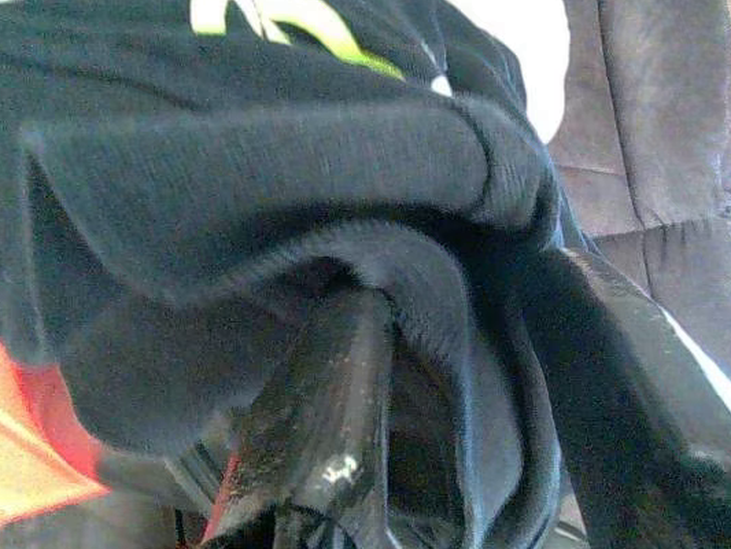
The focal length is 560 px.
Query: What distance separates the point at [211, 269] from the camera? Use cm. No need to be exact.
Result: 9 cm
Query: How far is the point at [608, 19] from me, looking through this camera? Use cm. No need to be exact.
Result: 93 cm
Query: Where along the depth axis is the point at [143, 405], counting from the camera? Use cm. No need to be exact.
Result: 13 cm
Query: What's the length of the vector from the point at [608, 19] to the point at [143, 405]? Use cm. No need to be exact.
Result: 103 cm
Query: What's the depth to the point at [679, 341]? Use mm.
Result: 66 mm
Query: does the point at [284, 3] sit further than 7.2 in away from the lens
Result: nope
